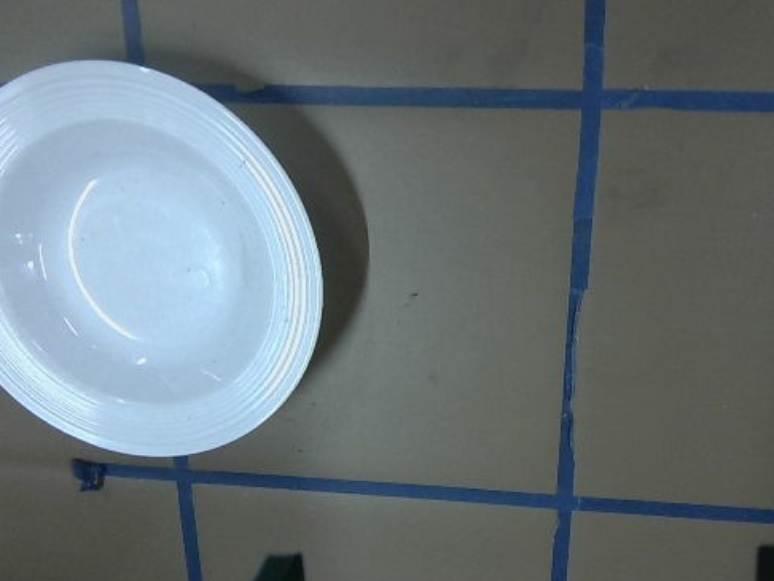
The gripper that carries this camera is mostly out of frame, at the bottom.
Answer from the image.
Query: Break down the path from the hand to the white round plate located at (140,282) into its three gripper-frame parts. Use a full sentence.
Result: The white round plate located at (140,282) is 8.2 in left, 1.4 in up and 11.1 in forward.
